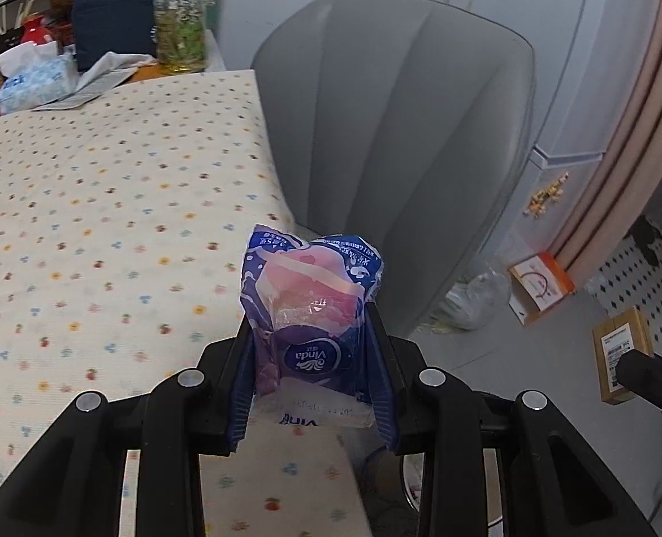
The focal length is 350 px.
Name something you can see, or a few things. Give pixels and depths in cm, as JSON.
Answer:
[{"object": "tissue pack", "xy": [32, 82], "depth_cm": 32.4}, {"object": "fridge", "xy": [563, 34], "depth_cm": 54.6}, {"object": "dotted tablecloth", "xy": [55, 231], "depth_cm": 22.5}]

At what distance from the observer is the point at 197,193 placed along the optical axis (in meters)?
0.28

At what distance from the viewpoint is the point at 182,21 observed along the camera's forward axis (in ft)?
1.27

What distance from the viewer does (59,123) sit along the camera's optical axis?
33.0cm

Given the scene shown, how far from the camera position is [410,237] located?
1.635 feet

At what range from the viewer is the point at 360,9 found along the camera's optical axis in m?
0.46

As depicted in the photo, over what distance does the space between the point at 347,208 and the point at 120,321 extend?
47.8cm

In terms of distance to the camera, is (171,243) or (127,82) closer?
(171,243)

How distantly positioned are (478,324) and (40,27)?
4.303 feet

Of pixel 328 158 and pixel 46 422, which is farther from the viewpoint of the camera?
pixel 328 158

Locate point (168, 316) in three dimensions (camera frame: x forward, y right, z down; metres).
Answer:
(0.202, -0.102, 0.033)

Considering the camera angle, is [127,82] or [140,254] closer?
[140,254]

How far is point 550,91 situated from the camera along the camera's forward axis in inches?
25.96

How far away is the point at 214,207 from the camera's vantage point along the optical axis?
26.8cm

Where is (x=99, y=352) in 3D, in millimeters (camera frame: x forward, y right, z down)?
(176, -141, 56)

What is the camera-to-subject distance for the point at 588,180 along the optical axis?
38.58 inches

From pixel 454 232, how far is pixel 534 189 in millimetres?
618

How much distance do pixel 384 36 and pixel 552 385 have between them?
1.16 metres
